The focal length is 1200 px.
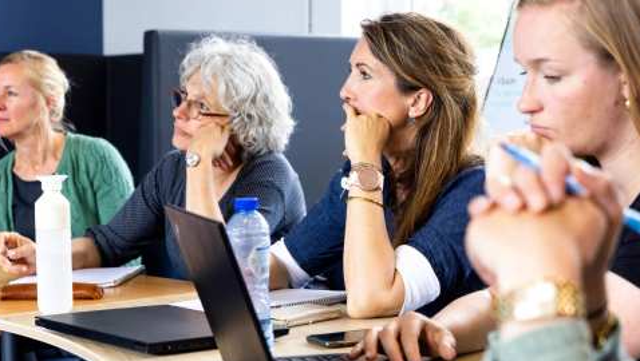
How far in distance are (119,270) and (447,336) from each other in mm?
1137

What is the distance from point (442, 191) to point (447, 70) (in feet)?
0.78

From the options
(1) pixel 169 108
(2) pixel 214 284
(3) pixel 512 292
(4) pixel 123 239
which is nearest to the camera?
(3) pixel 512 292

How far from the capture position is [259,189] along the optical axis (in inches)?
107

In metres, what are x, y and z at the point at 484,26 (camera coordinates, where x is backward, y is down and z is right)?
(-4.17, -0.54, 0.57)

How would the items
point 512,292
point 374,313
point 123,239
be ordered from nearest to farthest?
point 512,292 < point 374,313 < point 123,239

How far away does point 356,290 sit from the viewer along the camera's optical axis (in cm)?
194

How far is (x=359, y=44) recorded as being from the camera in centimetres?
226

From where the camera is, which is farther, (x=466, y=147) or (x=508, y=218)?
(x=466, y=147)

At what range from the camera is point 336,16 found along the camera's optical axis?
175 inches

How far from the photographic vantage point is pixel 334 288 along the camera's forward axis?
2.42 metres

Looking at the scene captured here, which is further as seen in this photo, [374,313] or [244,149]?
[244,149]

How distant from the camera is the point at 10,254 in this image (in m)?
2.50

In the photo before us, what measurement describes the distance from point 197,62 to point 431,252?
3.35 ft

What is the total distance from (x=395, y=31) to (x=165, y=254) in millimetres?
1466

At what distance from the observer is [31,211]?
3484 millimetres

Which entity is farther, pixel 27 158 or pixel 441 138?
pixel 27 158

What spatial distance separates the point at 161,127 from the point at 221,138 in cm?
76

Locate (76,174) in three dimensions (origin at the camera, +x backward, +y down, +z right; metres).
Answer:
(-3.48, -0.02, -0.70)

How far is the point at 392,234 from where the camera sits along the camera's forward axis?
2.17m

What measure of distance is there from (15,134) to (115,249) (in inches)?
37.5

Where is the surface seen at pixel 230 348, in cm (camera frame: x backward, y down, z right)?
(-145, 20, -11)

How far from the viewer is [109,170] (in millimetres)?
3467
